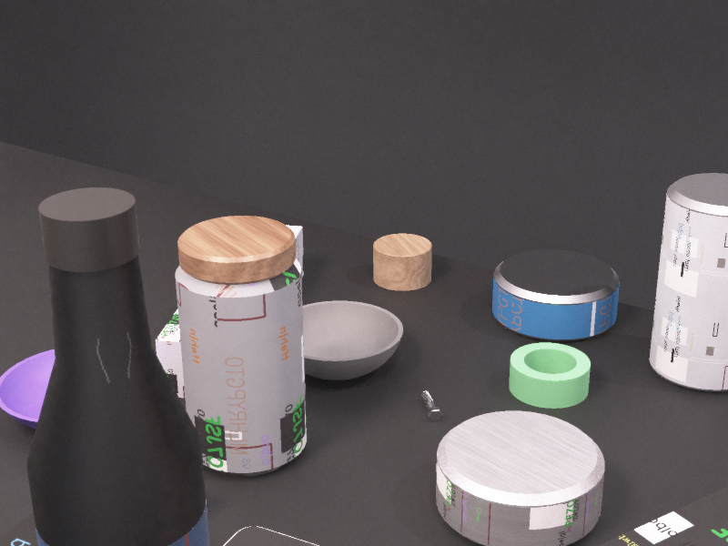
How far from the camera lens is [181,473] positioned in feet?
1.290

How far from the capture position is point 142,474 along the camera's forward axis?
0.383 metres

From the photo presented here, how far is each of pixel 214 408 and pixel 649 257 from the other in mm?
639

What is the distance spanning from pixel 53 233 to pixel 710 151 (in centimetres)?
82.2

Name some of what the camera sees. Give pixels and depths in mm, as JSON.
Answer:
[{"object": "cylinder", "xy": [402, 262], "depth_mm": 840}, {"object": "jar", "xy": [242, 342], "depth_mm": 596}]

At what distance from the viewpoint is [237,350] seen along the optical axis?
0.598 meters

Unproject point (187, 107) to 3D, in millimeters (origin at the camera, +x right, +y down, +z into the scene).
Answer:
(-216, -203, 1431)

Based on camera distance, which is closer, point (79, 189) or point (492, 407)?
point (79, 189)

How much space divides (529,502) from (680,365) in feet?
0.646

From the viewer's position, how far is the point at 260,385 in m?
0.609

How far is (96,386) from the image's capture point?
37.7cm

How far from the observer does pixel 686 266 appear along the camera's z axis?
68.5cm

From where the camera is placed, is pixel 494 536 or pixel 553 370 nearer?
pixel 494 536

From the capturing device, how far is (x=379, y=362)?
28.19 inches

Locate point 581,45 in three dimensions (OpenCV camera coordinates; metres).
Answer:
(0.205, -0.215, 1.102)

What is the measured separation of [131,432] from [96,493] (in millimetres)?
23

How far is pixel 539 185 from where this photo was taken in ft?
3.875

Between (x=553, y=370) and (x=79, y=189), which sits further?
(x=553, y=370)
